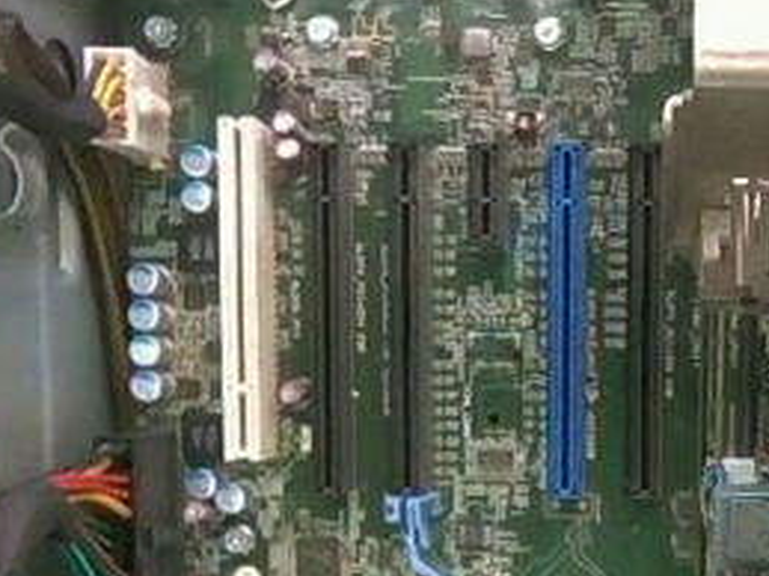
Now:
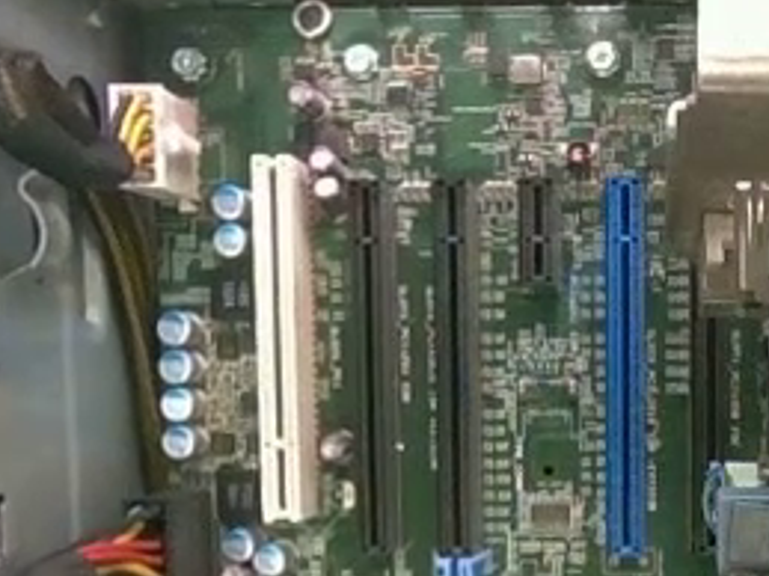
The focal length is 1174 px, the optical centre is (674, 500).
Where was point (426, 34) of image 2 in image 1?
[383, 7]
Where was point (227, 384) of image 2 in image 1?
[192, 333]
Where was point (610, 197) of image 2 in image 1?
[553, 163]
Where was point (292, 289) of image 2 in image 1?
[255, 244]
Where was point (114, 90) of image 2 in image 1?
[89, 53]
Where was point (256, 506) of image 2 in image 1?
[219, 447]
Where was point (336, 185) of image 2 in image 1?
[298, 147]
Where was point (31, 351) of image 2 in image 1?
[8, 293]
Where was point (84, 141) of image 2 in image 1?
[60, 97]
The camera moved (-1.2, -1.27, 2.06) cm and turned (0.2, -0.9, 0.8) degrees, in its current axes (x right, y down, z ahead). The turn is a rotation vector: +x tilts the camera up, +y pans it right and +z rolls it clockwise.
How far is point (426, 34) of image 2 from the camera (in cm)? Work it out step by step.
Same point in image 1: (383, 7)
Lens distortion: small
Corrected for the turn = (383, 7) rotated by (-0.2, 0.9, -0.8) degrees = (396, 18)
Shift in x = 396 - 426 = -30 px
Pixels from centre = 396 - 674 = -278 px
Depth = (focal length × move right - pixels from centre × move ahead) / shift = (1174 × (-1.2) - (-278) × 2.06) / (-30) = (-1408.8 - (-572.68)) / (-30) = -836.12 / (-30) = 27.9 cm
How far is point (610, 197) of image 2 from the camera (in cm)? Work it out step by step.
Same point in image 1: (553, 163)
Lens distortion: small
Corrected for the turn = (553, 163) rotated by (-0.2, 0.9, -0.8) degrees = (567, 170)
Shift in x = 567 - 610 = -43 px
Pixels from centre = 567 - 674 = -107 px
Depth = (focal length × move right - pixels from centre × move ahead) / shift = (1174 × (-1.2) - (-107) × 2.06) / (-43) = (-1408.8 - (-220.42)) / (-43) = -1188.38 / (-43) = 27.6 cm
